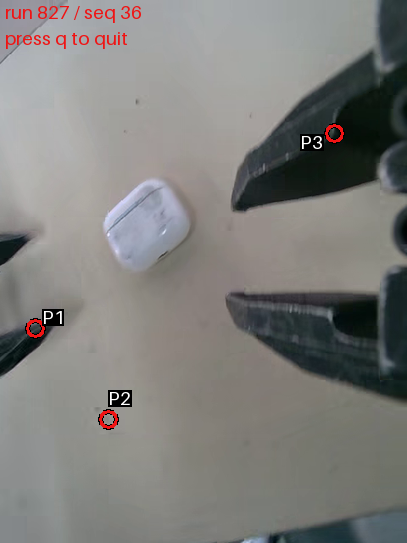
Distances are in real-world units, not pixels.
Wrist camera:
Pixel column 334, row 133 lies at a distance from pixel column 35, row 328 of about 18.5 centimeters.
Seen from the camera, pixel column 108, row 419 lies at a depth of 20.4 centimeters.
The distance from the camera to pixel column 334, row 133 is 5.9 centimeters.
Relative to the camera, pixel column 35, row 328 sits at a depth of 18.7 centimeters.
